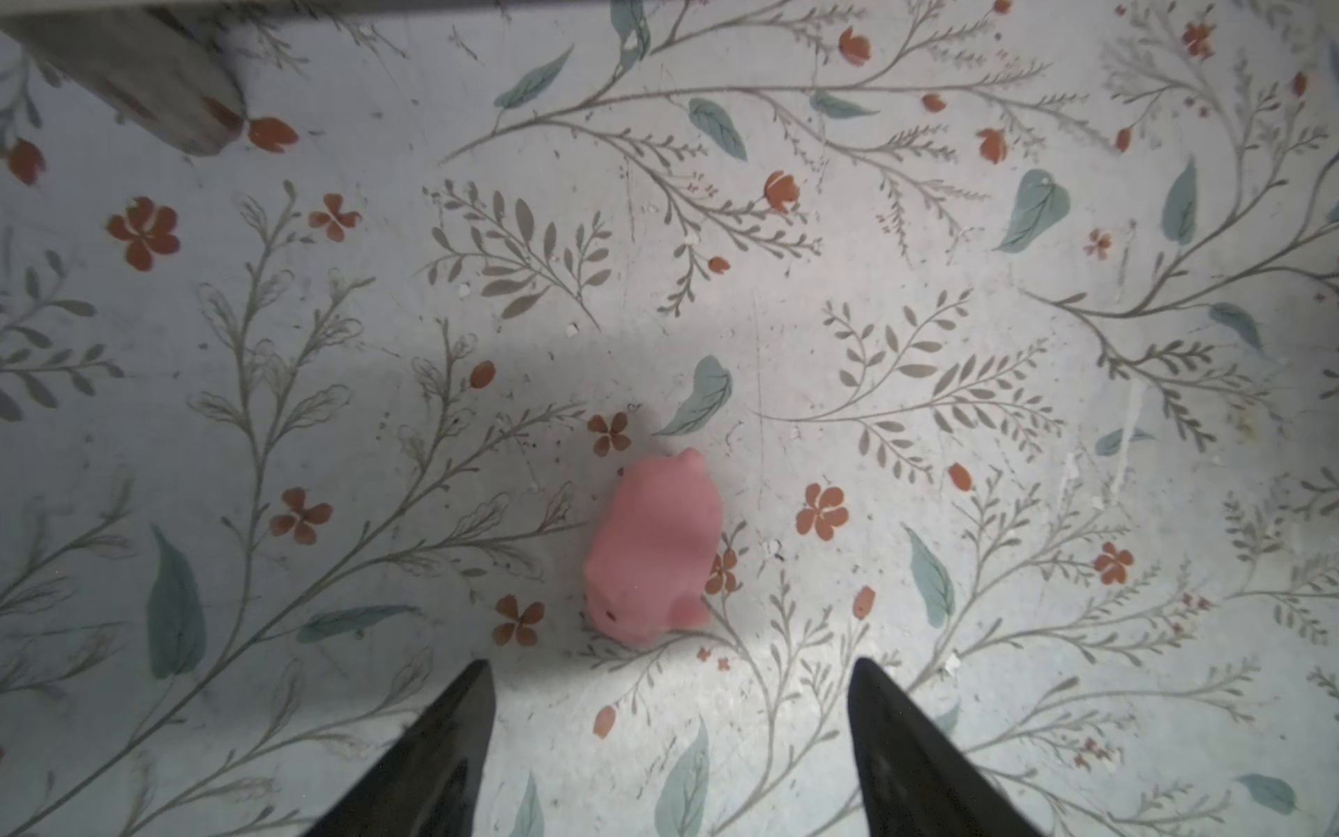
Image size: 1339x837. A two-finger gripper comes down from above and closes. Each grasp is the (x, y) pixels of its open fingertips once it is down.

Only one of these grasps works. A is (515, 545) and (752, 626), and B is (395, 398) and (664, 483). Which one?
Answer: A

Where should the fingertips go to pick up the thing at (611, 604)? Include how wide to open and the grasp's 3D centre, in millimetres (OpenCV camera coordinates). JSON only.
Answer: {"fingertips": [[552, 514], [742, 556]], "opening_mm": 54, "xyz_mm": [-6, 30, 130]}

